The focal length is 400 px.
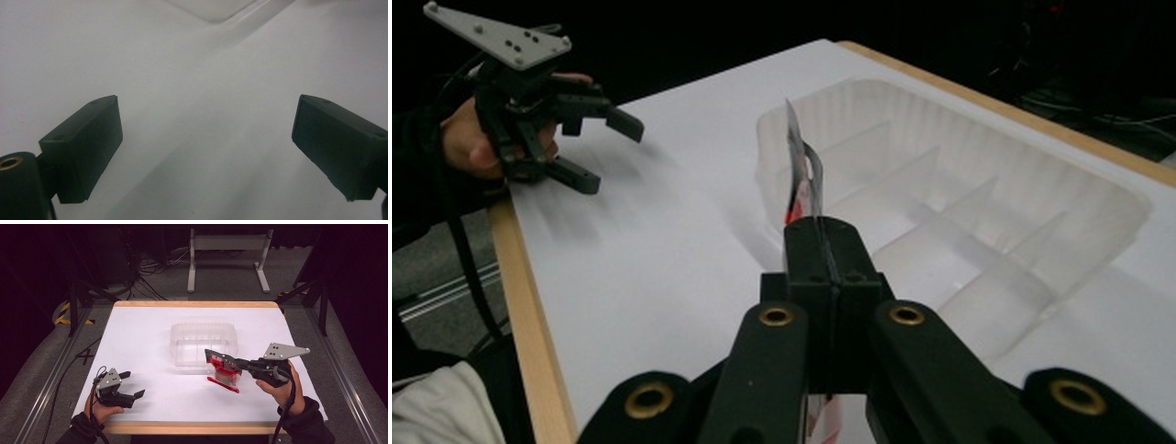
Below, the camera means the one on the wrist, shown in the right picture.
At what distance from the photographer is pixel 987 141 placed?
0.968 feet

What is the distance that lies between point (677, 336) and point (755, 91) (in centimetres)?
36.9

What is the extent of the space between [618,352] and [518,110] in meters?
0.224

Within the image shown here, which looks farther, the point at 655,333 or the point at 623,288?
the point at 623,288

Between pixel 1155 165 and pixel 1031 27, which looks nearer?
pixel 1155 165

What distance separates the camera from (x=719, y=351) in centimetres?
27.8

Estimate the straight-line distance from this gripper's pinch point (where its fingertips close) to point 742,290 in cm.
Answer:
21.0

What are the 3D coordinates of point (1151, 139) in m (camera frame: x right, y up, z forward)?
(1.402, 0.312, 1.522)

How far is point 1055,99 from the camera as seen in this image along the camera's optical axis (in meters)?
1.761

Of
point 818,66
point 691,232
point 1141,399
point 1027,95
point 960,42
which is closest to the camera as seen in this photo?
point 1141,399

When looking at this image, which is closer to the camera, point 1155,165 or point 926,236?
point 926,236

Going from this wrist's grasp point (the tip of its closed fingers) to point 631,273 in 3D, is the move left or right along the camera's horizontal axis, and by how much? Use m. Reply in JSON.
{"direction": "left", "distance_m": 0.134}

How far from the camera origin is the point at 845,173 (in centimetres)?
36.4

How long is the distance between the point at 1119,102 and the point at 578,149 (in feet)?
6.836

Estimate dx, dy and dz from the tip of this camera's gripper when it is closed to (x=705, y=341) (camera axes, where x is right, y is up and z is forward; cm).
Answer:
(-6.4, -7.8, 17.1)

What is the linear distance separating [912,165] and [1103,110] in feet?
6.115

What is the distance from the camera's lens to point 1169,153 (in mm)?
1456

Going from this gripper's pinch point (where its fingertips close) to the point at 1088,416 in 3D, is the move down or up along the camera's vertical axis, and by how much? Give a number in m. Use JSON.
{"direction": "down", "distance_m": 0.018}

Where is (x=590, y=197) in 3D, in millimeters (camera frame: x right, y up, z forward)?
(-194, 25, 404)

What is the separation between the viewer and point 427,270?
51.14 inches

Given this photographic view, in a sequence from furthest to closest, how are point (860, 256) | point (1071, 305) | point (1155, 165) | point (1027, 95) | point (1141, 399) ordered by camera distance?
point (1027, 95) → point (1155, 165) → point (1071, 305) → point (1141, 399) → point (860, 256)

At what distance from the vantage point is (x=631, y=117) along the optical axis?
0.410 metres

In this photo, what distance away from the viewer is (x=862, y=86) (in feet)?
1.176

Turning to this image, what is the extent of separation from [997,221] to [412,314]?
154.7 cm

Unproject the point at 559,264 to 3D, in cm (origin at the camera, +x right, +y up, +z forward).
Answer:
(-19.2, -3.6, 34.3)

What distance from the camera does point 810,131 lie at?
0.354 metres

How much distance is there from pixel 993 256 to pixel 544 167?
38.1 cm
